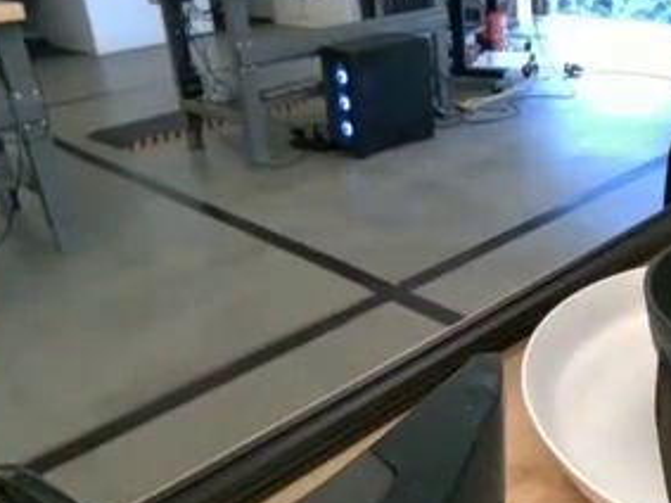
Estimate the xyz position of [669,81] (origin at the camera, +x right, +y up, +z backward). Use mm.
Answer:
(1879, 966, -4064)

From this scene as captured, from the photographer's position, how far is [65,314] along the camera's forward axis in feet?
7.819

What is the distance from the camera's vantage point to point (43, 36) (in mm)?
5557

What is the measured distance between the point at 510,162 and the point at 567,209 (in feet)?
1.850

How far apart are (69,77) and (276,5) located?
1.751m

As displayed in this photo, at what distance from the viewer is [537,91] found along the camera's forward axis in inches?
161.64

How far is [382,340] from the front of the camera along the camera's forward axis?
200.1 cm

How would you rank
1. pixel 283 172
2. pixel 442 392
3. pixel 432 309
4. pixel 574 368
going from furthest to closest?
pixel 283 172, pixel 432 309, pixel 574 368, pixel 442 392

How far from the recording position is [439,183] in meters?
3.012

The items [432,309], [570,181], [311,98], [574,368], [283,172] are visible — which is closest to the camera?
[574,368]

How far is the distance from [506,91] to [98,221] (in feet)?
7.129

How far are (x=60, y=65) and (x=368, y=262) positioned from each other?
12.054ft

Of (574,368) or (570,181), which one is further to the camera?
(570,181)

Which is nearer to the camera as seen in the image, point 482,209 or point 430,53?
point 482,209

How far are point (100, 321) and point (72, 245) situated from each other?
0.613m

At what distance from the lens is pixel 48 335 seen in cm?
229.1

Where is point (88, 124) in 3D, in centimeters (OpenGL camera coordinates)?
(-116.2, 61.9, -408.6)

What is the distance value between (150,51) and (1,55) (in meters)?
3.000

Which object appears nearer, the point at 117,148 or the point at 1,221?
the point at 1,221

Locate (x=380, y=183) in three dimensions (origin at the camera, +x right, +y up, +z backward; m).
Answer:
(0.190, 0.267, -3.086)

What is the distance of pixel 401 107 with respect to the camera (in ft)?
11.215

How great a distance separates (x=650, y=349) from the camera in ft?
1.305

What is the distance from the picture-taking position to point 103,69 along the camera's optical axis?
17.048ft
